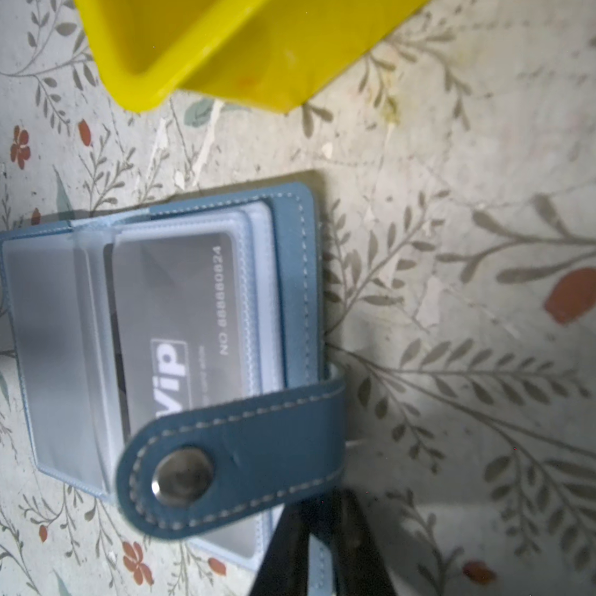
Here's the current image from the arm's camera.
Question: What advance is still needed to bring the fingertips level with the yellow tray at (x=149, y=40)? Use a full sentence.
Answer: In the pointing direction, the distance still to close between the jaws and the yellow tray at (x=149, y=40) is 1.4 cm.

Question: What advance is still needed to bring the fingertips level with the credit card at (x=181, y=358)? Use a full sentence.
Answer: In the pointing direction, the distance still to close between the jaws and the credit card at (x=181, y=358) is 2.6 cm.

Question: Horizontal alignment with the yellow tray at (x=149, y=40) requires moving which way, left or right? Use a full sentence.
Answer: For alignment with the yellow tray at (x=149, y=40), the direction of travel is left.

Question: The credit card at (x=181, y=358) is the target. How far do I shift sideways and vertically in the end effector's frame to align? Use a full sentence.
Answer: Move the gripper 4.3 cm to the left and 2.8 cm up.

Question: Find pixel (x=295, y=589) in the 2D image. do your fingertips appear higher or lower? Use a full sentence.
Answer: In the 2D image, the fingertips appear higher than pixel (x=295, y=589).

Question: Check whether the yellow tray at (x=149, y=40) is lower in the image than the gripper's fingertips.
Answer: No.

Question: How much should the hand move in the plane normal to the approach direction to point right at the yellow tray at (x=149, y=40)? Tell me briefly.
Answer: It's 3.2 cm to the left and 9.9 cm up.

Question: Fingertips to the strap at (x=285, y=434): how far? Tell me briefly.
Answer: The strap at (x=285, y=434) lies roughly 3.8 cm from the fingertips.

